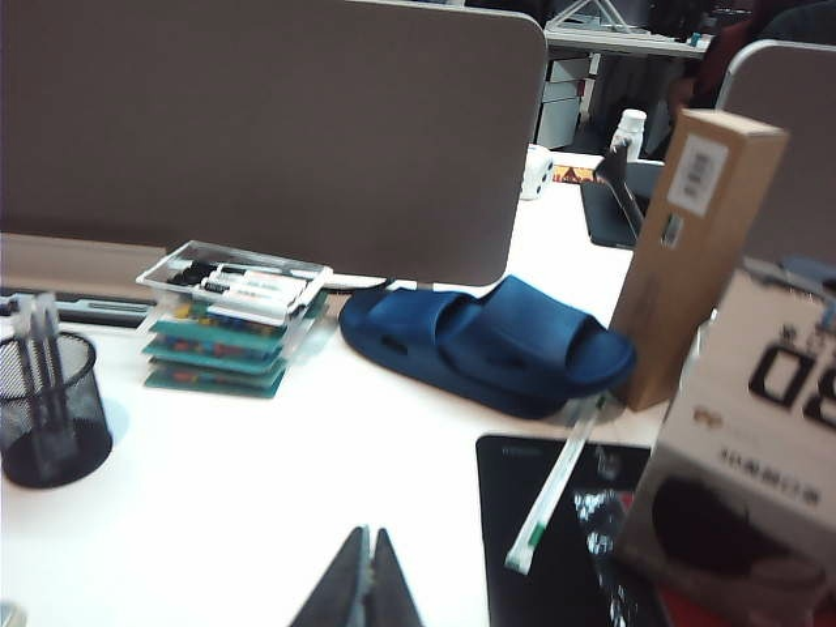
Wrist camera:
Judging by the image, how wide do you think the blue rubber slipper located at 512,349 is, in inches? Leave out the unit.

5.1

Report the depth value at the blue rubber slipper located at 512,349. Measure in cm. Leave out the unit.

56.4

